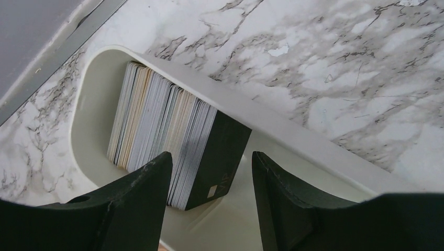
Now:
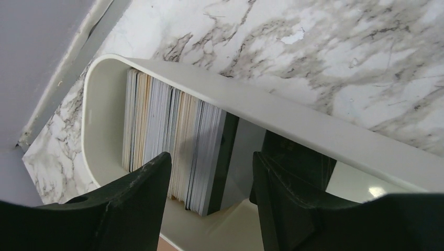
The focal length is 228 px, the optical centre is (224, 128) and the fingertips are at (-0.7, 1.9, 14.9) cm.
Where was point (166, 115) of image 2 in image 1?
[161, 111]
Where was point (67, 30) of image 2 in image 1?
[55, 17]
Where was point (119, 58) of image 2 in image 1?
[124, 50]
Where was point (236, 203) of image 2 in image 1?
[217, 200]
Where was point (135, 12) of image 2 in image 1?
[131, 9]
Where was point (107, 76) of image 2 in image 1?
[106, 66]
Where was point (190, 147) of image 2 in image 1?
[180, 144]
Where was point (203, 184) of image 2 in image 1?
[188, 182]
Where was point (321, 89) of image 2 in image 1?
[299, 98]
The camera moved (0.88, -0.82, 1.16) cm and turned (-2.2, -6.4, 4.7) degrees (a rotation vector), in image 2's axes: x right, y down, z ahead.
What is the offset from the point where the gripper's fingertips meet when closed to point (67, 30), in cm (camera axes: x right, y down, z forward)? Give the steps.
Match in image 1: (55, 17)
Lens distortion: small
Corrected for the turn = (55, 17) rotated by (2.2, 6.4, -4.7) degrees = (81, 27)
Disparity in x = 81 - 67 = 14 px
Pixels from centre = 81 - 224 = -143 px
Depth = (focal length * move right - pixels from centre * move ahead) / disparity = (228 * 0.88 - (-143) * 1.16) / 14 = (200.64 - (-165.88)) / 14 = 366.52 / 14 = 26.2 cm
Right of the camera ~ -18.4 cm
Down from the camera ~ -11.5 cm
From the fingertips = (right, down, depth) - fingertips = (-18.4, -11.5, 26.2) - (-0.7, 1.9, 14.9) = (-17.7, -13.4, 11.3) cm
Between the fingers? no
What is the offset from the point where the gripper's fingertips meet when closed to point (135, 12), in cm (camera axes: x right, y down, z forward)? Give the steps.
Match in image 1: (131, 9)
Lens distortion: small, but there's too little parallax to triangulate reliably
Depth ~ 22.5 cm
Right of the camera ~ -8.8 cm
Down from the camera ~ -11.6 cm
From the fingertips = (right, down, depth) - fingertips = (-8.8, -11.6, 22.5) - (-0.7, 1.9, 14.9) = (-8.1, -13.5, 7.6) cm
Between the fingers? no
